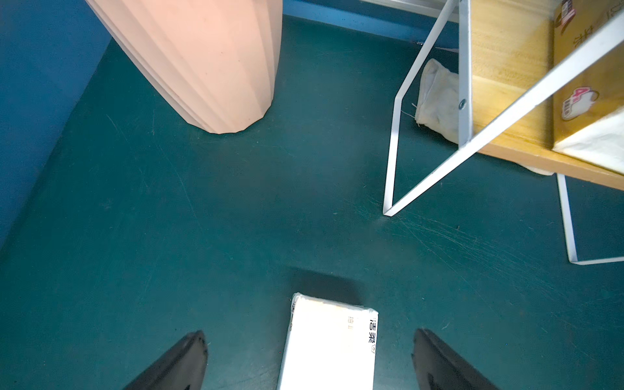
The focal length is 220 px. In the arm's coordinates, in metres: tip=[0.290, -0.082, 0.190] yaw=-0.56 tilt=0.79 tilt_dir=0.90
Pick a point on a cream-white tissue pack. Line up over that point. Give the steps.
Cream-white tissue pack: at (328, 360)
Spot straight below the gripper: (295, 300)
Offset right in the image ≈ 0.032 m
Offset up in the image ≈ -0.049 m
Image right, in the arm's axes = (cos(yaw), sin(yaw)) = (cos(-0.56), sin(-0.56)) = (0.847, -0.531)
Image up, in the arm's axes = (-sin(yaw), cos(yaw)) = (0.531, 0.847)
Move = offset right × image right + offset up × image up = 0.032 × (0.847, -0.531) + (-0.049) × (0.531, 0.847) = (0.001, -0.058) m
Goal = tip + move = (0.290, -0.082) + (0.001, -0.058) = (0.291, -0.140) m
Distance to move = √(0.001² + (-0.058)²) = 0.058 m
Lined up to begin with (within 0.02 m)? 0.058 ≥ 0.02, so no
